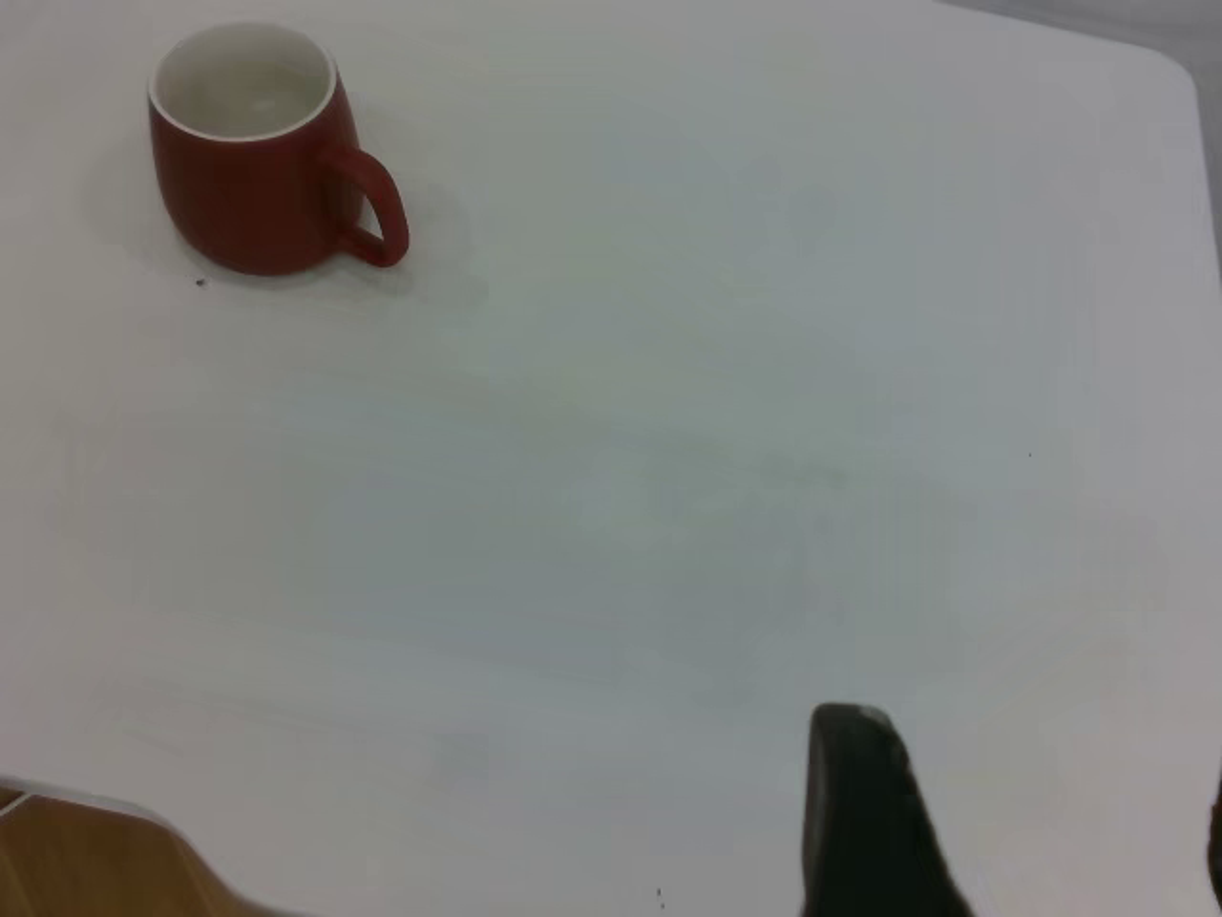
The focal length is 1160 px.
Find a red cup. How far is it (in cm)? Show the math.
Pixel: (264, 176)
Edges: (168, 211), (352, 120)
Apparent span = sqrt((352 - 168)^2 + (211 - 120)^2) = 205 px
Actual span: about 9.8 cm
Distance = focal length * actual span / apparent span = 1160 * 9.8 / 205 = 55.5 cm
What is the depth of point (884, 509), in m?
0.546
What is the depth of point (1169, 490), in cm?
56.5
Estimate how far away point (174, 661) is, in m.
0.480
